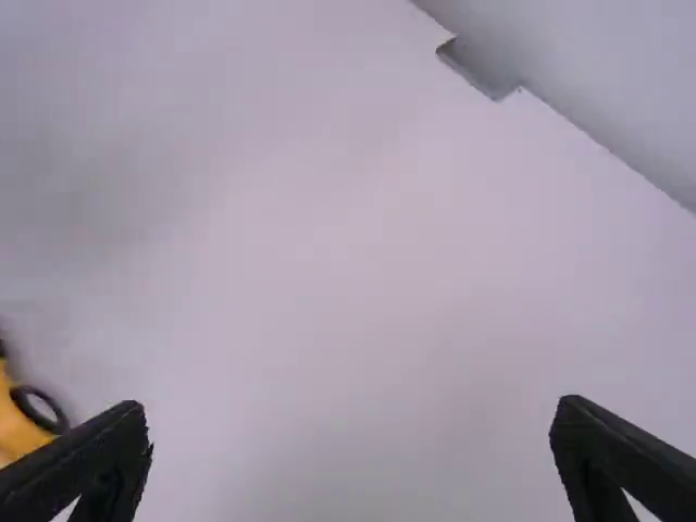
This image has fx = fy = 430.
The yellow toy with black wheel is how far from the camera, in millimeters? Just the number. 174
